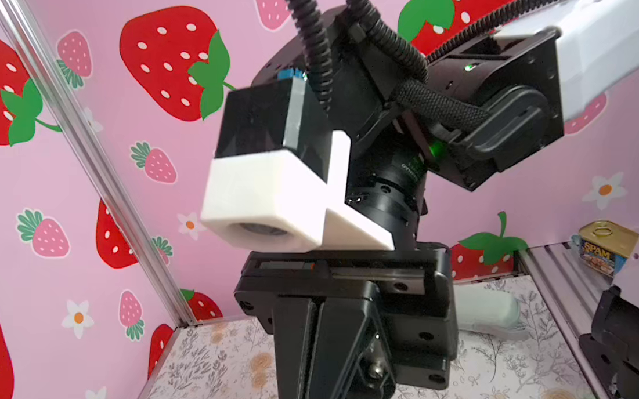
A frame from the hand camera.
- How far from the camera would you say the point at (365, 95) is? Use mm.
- 205 mm
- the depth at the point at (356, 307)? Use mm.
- 158 mm
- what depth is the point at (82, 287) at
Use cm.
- 65.8 cm
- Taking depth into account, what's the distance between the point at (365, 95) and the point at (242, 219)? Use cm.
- 11.6 cm
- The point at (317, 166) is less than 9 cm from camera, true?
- no
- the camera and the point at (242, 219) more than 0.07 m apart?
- yes
